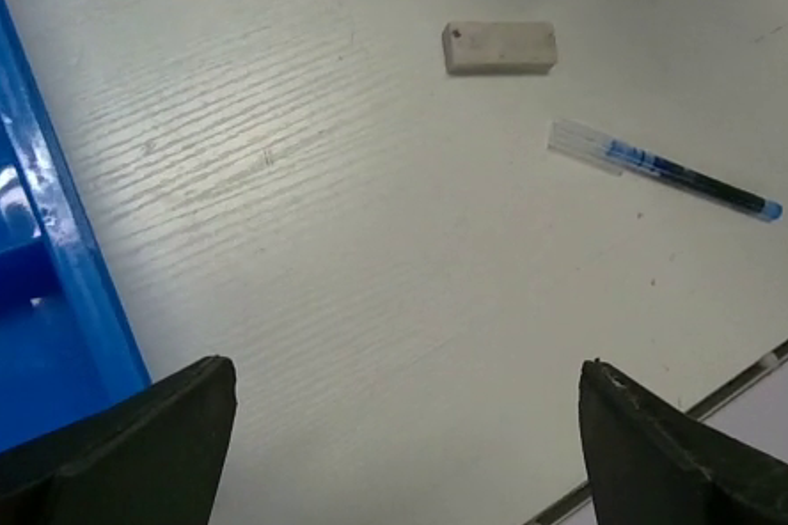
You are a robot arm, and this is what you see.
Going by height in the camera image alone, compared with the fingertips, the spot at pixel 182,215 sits higher.
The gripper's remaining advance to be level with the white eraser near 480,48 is 21.2 cm.
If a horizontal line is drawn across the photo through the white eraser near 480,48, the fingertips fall below it.
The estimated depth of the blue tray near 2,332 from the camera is 26.1 cm.
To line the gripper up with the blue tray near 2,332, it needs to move 15.6 cm left.
